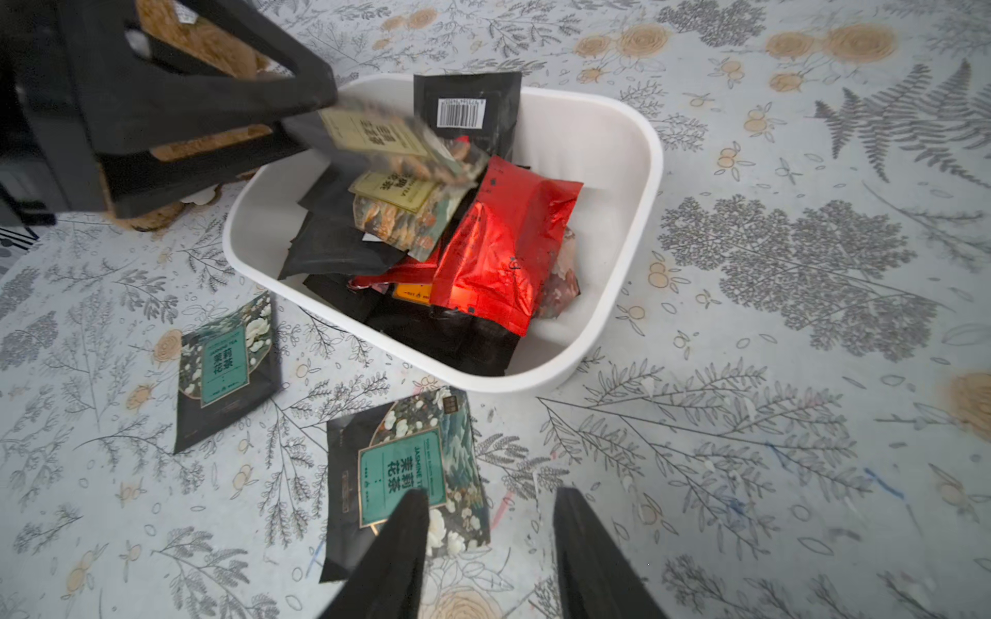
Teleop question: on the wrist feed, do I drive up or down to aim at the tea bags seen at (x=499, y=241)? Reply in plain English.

Head up to aim at the tea bags seen at (x=499, y=241).

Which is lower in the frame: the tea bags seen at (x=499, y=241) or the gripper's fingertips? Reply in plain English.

The gripper's fingertips are lower in the frame.

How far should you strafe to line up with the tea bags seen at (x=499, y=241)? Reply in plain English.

Roughly 0.1in right.

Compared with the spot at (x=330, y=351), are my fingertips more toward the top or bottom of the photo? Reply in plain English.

The fingertips are closer to the bottom edge than the spot at (x=330, y=351).

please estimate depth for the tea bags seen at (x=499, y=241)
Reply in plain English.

It's about 6.5in away.

